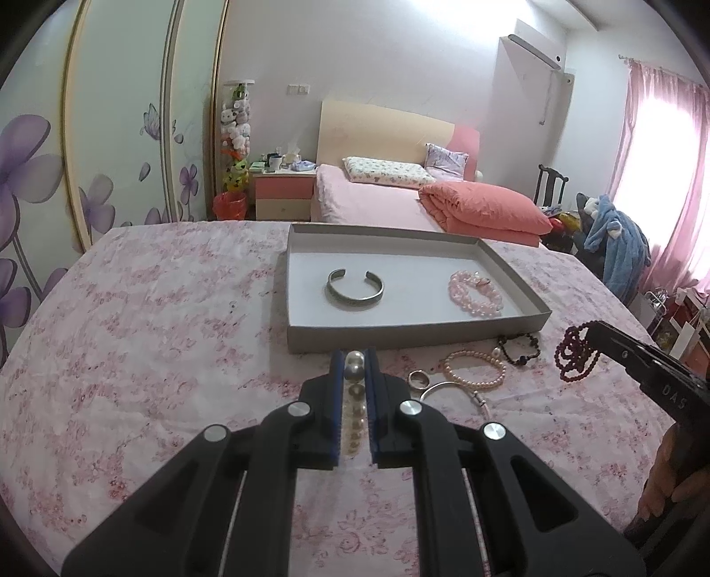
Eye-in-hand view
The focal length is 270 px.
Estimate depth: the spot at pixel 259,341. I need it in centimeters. Around 24.3 cm.
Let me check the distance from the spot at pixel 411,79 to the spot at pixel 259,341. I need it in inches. Around 96.7 in.
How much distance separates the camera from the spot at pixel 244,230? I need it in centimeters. Around 42.2 cm.
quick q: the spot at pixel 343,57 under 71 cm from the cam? No.
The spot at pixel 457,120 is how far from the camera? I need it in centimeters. Around 204.4 cm.
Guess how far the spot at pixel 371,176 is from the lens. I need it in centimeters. Around 178.8 cm.
